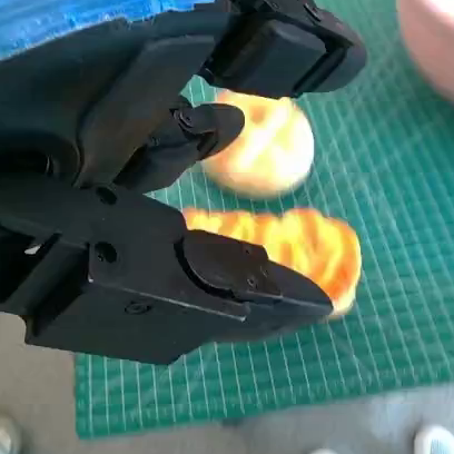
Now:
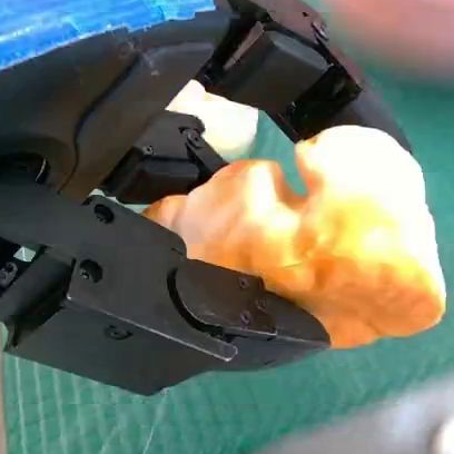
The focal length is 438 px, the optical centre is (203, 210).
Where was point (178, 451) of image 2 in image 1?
[213, 408]
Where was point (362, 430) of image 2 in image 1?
[359, 422]
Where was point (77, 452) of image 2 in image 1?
[134, 393]
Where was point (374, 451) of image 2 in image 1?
[366, 439]
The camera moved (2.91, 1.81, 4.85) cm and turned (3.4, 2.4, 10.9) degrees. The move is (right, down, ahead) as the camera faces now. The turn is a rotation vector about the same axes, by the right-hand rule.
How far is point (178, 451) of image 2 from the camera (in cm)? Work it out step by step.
In image 1: (213, 408)
Lens distortion: small
With the camera's turn undone = (213, 408) rotated by (-3.4, -2.4, -10.9) degrees = (236, 436)
Disparity in x = 236 - 178 = 58 px
Pixels from centre = 236 - 203 = 33 px
Depth = (focal length * move right - pixels from centre * move ahead) / disparity = (438 * 2.91 - 33 * 4.85) / 58 = (1274.58 - 160.05) / 58 = 1114.53 / 58 = 19.2 cm
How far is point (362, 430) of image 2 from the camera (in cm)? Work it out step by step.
In image 1: (359, 422)
Lens distortion: small
With the camera's turn undone = (359, 422) rotated by (-3.4, -2.4, -10.9) degrees = (383, 419)
Disparity in x = 383 - 362 = 21 px
Pixels from centre = 383 - 203 = 180 px
Depth = (focal length * move right - pixels from centre * move ahead) / disparity = (438 * 2.91 - 180 * 4.85) / 21 = (1274.58 - 873) / 21 = 401.58 / 21 = 19.1 cm
